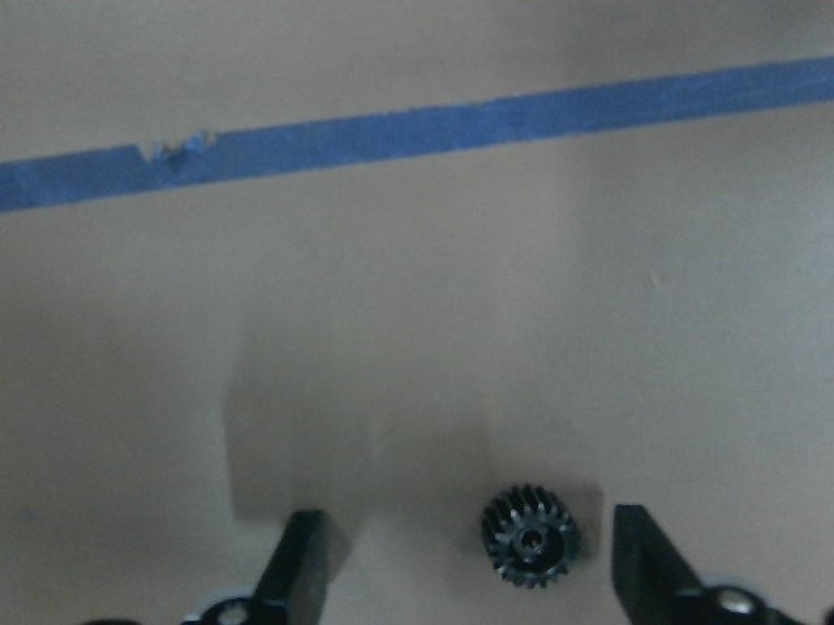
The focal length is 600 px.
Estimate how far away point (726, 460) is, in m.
0.154
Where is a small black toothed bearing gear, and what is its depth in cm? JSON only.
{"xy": [528, 527], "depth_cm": 14.4}
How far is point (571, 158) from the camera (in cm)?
13.7
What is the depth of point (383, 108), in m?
0.131
